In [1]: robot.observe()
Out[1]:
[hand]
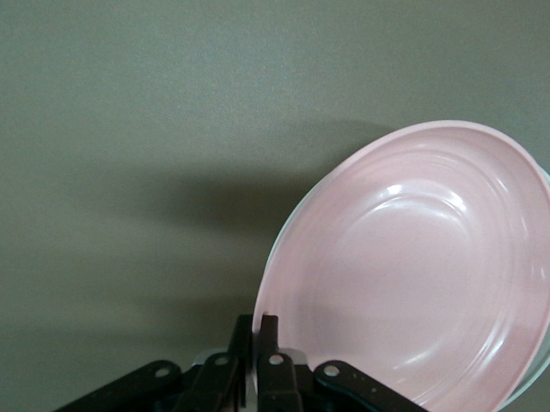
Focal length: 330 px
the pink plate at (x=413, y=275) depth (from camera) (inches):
6.9
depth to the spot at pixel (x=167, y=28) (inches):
6.7
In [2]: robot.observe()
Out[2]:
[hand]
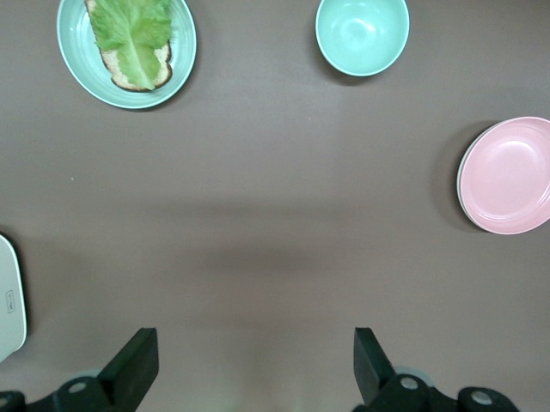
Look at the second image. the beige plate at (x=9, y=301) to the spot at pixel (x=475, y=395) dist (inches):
27.0
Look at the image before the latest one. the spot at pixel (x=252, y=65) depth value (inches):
7.0
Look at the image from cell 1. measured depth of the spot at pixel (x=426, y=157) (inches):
6.1
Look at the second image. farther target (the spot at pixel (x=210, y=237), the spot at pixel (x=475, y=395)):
spot at pixel (x=210, y=237)
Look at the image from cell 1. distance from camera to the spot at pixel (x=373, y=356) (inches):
7.2
